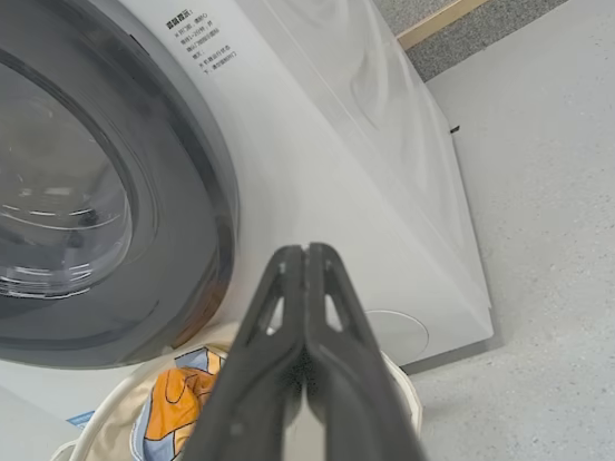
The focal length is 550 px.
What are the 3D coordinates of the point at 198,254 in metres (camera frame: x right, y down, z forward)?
(-0.096, 0.021, 0.484)

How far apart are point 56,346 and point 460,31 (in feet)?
2.843

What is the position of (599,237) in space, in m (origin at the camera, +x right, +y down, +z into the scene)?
(0.347, 0.009, 0.655)

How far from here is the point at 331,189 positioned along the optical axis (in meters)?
0.481

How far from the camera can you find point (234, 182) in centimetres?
45.7

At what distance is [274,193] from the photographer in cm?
48.6

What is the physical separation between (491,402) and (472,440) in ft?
0.148

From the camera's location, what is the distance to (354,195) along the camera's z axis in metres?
0.483

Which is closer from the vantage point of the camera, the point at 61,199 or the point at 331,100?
the point at 331,100

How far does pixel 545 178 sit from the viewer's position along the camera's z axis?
0.761 meters

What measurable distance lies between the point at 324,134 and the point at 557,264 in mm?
383

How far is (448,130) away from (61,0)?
0.719m

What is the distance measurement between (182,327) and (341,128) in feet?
0.862

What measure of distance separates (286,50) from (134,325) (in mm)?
321

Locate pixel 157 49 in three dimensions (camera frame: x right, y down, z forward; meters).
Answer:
(-0.108, -0.130, 0.385)

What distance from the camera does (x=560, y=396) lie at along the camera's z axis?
0.570m

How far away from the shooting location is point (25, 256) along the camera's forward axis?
0.612 m

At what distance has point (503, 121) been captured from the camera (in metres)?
0.885

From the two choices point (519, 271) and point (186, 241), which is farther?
point (519, 271)

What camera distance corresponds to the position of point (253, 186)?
19.05 inches

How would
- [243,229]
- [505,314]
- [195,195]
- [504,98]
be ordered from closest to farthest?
[195,195] < [243,229] < [505,314] < [504,98]

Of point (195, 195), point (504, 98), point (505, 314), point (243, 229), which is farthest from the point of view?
point (504, 98)

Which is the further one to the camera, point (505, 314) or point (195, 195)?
point (505, 314)
